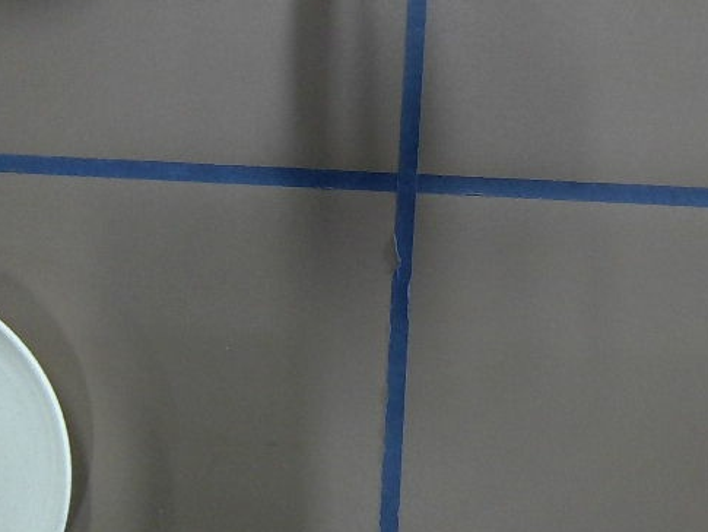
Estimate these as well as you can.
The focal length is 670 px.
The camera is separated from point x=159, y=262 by 35.5 cm.
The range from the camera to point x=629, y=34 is 34.4 cm.
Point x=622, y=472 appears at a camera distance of 34.3 cm.
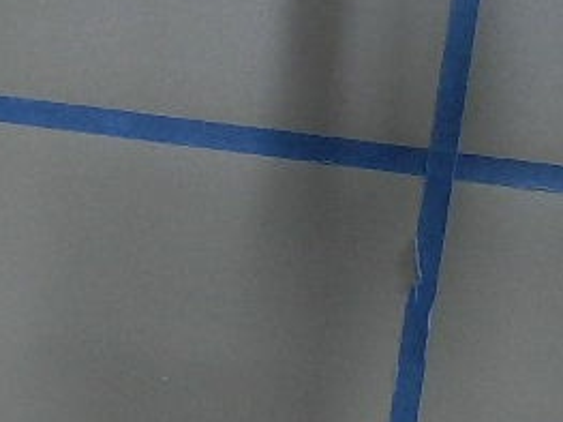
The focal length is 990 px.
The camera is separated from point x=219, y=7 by 37.2 cm.
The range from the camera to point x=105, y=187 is 37.0 cm.
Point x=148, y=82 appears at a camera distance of 37.3 cm.
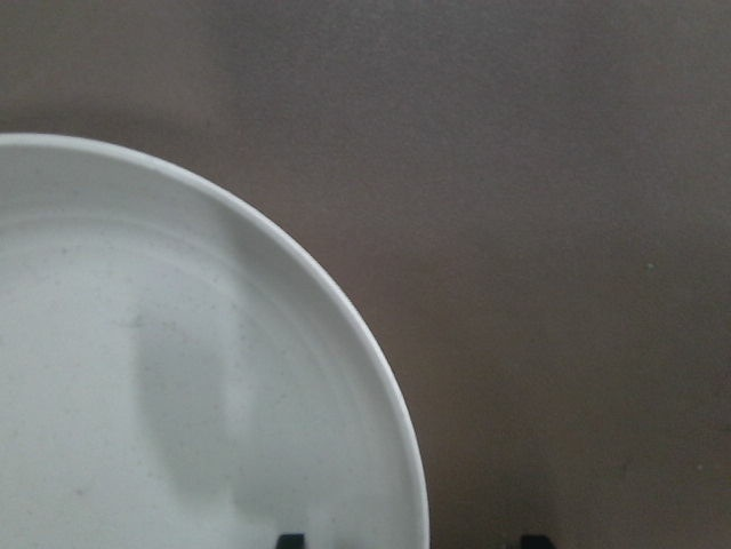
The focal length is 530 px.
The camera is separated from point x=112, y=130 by 15.4 cm.
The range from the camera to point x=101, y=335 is 15.6 cm.
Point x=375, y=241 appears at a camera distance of 15.5 cm.
